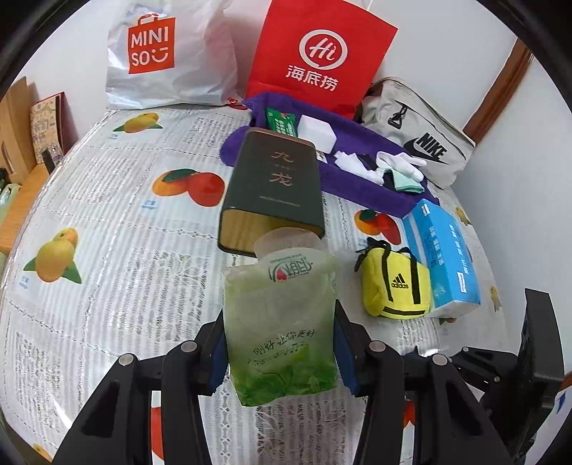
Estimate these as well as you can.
Along the viewing direction, how far away is point (373, 361)? I need it in centimetres. No need to be exact. Reply in plain English.
Answer:
Around 7 cm.
Tell me how far into the scene point (322, 112) sits, measured from the camera. I need it in centimetres. No need to be exact. Reply in plain English.
Answer:
I'd say 36 cm.
For this image, determine the depth of point (345, 414). I need it in centimetres. No need to be exact. Reply in plain English.
Answer:
Roughly 14 cm.
Find the distance between point (104, 316) and point (373, 361). I need it in centimetres. No need to be exact. Reply in plain English.
Answer:
Approximately 19 cm.
what is distance of point (354, 313) to the camera
I need it in centimetres. No need to be exact. Reply in plain English.
Answer:
Around 20 cm.
